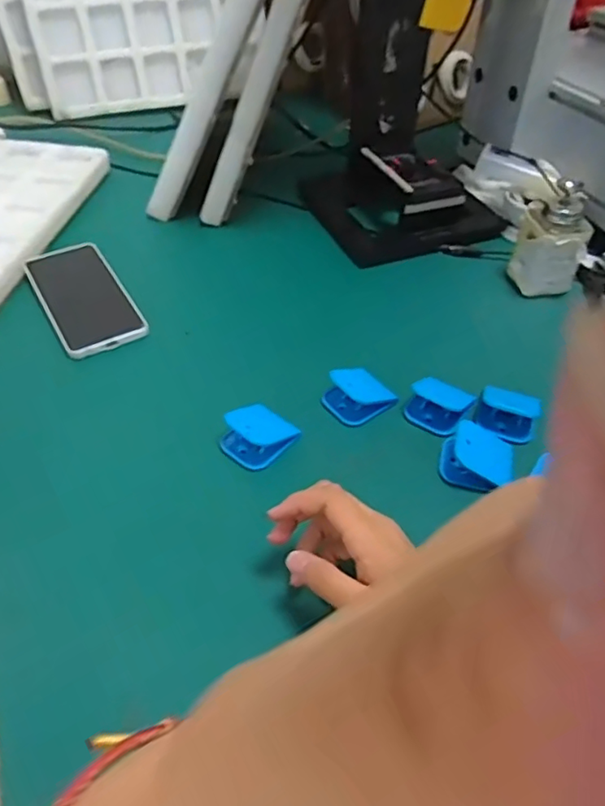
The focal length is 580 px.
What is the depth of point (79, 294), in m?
0.597
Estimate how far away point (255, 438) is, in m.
0.459
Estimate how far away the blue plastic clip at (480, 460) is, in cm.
46.3
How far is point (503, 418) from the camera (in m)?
0.493
